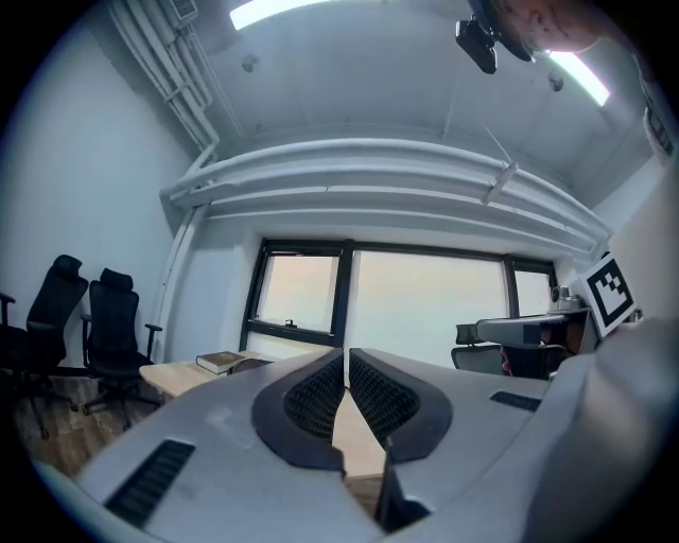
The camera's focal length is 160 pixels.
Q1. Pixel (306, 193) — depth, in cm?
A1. Roughly 121.0 cm.

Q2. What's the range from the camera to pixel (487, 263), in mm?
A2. Its depth is about 1259 mm.

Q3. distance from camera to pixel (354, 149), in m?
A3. I'd say 0.768 m.

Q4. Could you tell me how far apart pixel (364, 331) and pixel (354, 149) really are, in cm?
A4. Somewhere around 127.8 cm.

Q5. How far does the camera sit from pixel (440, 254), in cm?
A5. Maybe 132.5 cm.

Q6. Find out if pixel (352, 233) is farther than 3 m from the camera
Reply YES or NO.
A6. NO

